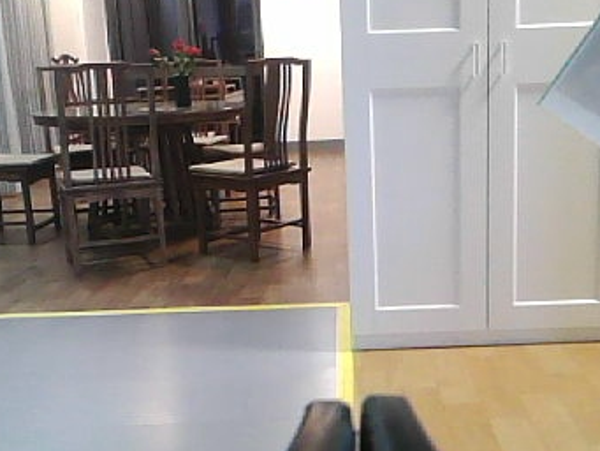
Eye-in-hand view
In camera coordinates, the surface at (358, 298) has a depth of 272 cm.
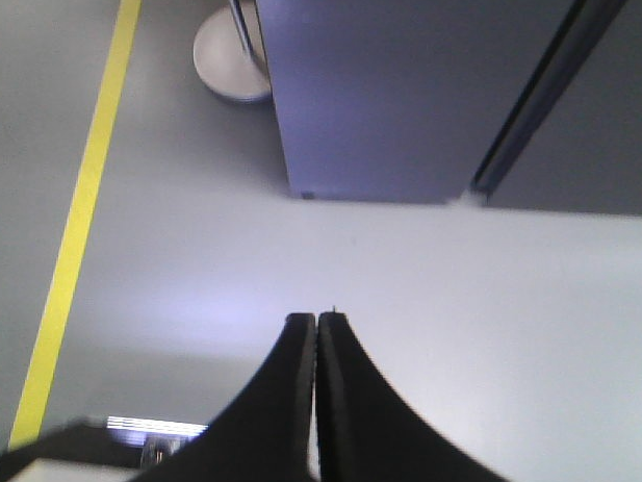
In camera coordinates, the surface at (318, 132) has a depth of 103 cm.
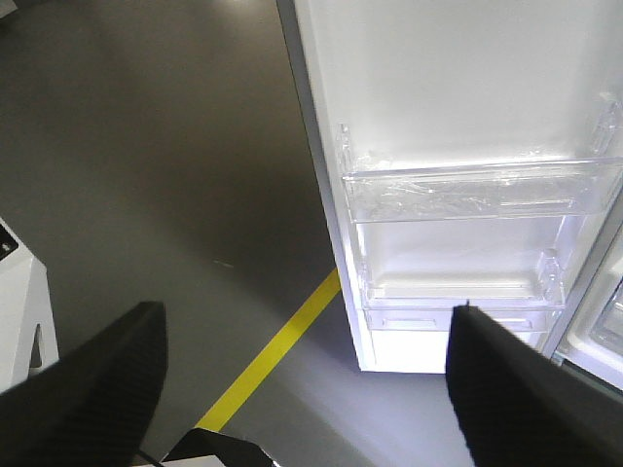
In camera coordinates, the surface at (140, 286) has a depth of 144 cm.
